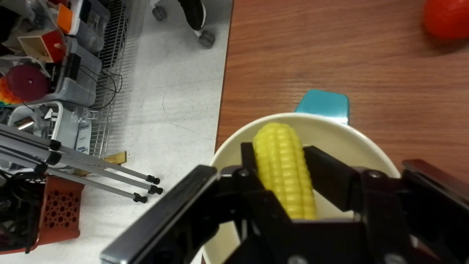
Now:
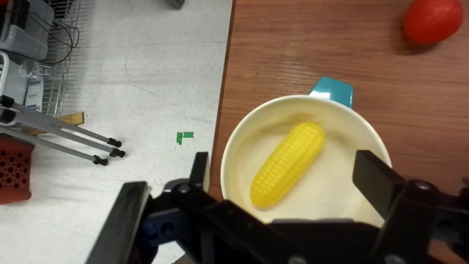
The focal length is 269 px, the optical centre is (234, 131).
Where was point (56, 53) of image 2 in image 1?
[103, 98]
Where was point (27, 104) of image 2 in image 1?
[77, 146]
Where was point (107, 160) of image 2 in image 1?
[147, 198]
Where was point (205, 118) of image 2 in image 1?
hidden
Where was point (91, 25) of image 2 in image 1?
[134, 72]
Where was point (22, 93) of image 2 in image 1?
[73, 137]
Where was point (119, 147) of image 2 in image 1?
[157, 184]
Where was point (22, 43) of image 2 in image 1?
[74, 92]
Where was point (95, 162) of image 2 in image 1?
[135, 199]
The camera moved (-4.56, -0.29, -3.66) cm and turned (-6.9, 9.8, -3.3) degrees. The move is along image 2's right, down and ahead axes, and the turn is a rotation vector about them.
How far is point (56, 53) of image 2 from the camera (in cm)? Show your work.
Match in image 1: (103, 98)
Lens distortion: small
Corrected for the turn = (103, 98) rotated by (6.9, -9.8, 3.3) degrees = (39, 49)
Parallax in x = 39 − 56 = -17 px
Pixels from centre = 39 − 234 = -195 px
Depth = (focal length × move right − pixels from centre × move ahead) ÷ parallax = (269 × (-4.56) − (-195) × (-3.66)) ÷ (-17) = (-1226.64 − 713.7) ÷ (-17) = -1940.34 ÷ (-17) = 114.1 cm
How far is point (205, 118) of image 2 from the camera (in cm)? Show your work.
Match in image 1: hidden, so can't triangulate
Depth ≈ 107.5 cm
